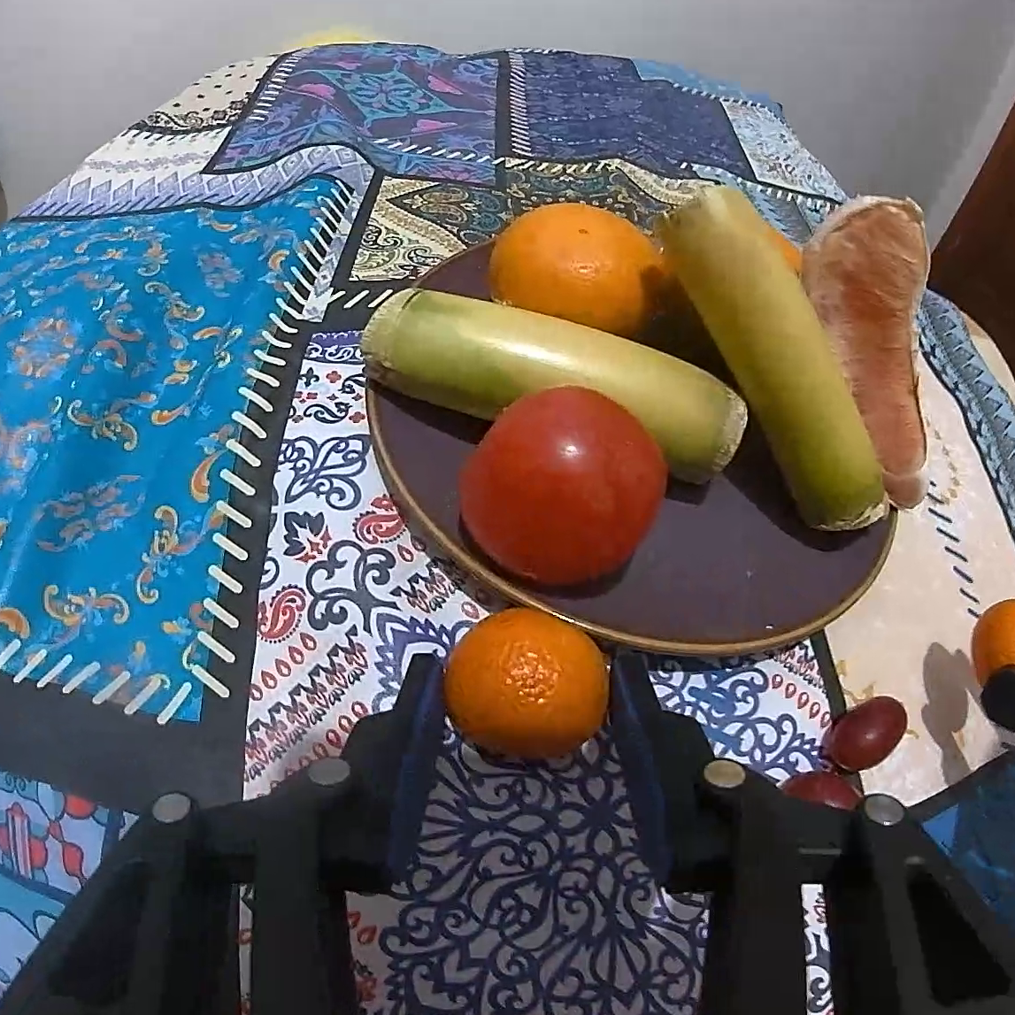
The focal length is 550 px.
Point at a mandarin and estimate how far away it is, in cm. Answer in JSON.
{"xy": [526, 680], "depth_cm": 10.8}
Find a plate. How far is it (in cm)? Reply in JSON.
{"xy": [741, 580], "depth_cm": 15.2}
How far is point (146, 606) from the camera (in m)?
0.129
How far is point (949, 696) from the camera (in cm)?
14.8
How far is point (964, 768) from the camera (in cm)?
13.3
